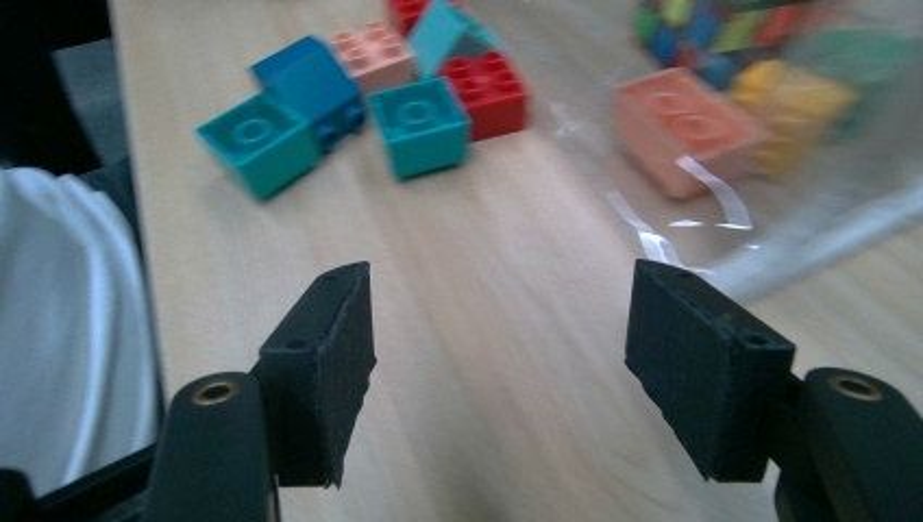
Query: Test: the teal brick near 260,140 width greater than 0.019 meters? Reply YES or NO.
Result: YES
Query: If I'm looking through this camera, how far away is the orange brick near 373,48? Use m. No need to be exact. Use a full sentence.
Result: The orange brick near 373,48 appears at a camera distance of 0.21 meters.
